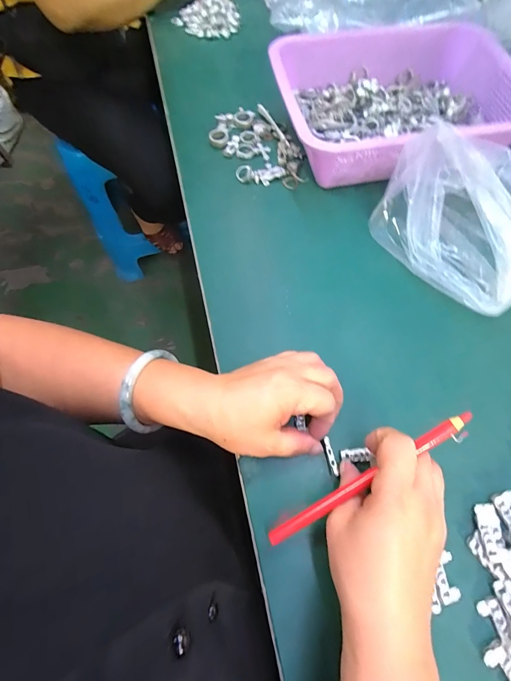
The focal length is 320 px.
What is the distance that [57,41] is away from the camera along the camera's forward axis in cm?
55.5

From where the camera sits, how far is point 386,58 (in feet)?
1.361

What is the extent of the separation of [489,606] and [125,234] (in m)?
1.128

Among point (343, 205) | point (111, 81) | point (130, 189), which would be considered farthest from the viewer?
point (130, 189)

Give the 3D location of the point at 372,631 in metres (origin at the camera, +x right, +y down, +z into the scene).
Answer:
(0.064, 0.154, 0.175)

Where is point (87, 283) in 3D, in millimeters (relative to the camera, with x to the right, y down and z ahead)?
(-634, -226, 1275)

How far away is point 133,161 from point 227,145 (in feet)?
1.484

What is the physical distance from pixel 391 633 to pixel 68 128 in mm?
976

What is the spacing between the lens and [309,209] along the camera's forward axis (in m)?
0.403

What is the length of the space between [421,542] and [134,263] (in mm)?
1159

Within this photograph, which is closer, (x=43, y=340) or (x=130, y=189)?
(x=43, y=340)

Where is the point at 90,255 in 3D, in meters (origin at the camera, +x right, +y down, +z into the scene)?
(-0.623, -0.333, 1.268)

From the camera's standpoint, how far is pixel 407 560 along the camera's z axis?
181mm

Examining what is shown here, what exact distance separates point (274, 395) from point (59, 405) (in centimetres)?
16.5

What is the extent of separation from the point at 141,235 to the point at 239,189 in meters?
0.732

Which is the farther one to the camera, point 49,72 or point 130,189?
point 130,189

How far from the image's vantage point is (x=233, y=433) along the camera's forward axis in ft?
0.779

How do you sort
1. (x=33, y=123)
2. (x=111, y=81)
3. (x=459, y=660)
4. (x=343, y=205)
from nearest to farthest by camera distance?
1. (x=459, y=660)
2. (x=343, y=205)
3. (x=111, y=81)
4. (x=33, y=123)

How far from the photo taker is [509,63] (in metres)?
0.358

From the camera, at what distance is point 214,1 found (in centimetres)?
51.8

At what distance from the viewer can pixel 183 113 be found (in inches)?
17.53

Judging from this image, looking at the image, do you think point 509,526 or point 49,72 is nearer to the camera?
point 509,526

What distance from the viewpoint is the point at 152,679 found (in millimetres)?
143
